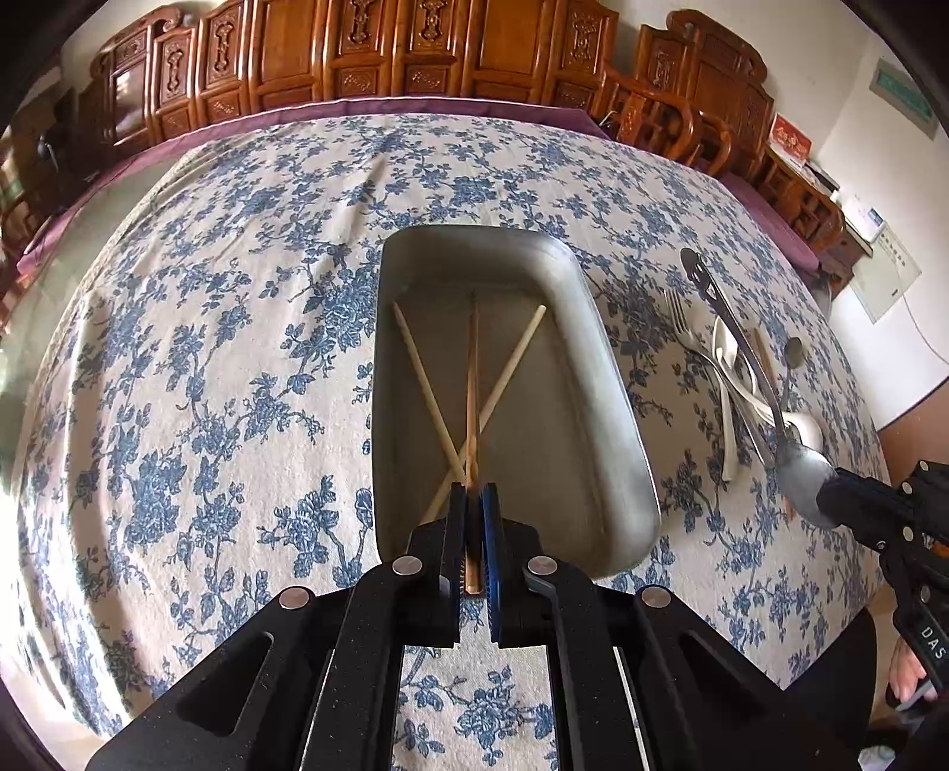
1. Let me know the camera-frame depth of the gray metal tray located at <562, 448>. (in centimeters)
21.2
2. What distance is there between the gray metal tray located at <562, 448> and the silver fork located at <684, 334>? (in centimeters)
16.9
